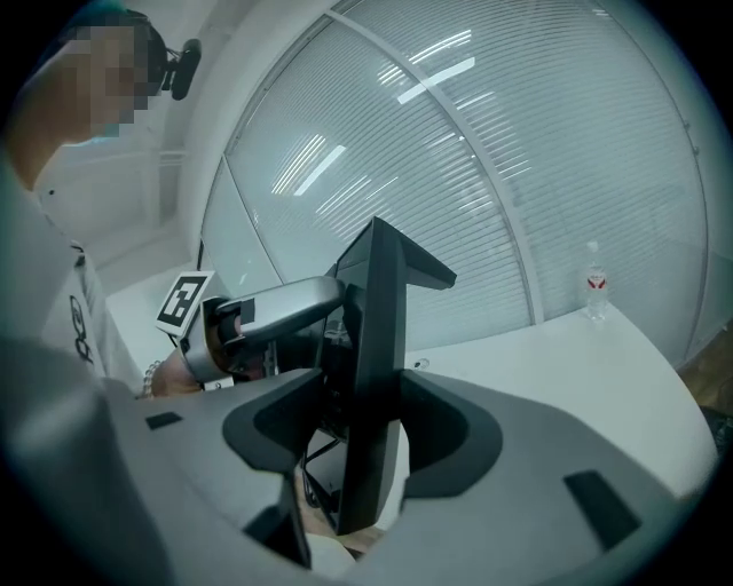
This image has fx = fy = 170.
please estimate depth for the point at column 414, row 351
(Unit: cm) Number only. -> 71.9
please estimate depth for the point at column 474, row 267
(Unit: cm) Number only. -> 53.0
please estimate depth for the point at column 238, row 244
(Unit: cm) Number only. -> 108.2
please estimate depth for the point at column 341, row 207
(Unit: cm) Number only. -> 65.4
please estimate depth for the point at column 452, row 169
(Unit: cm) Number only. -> 44.5
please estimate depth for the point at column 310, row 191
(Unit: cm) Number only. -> 68.0
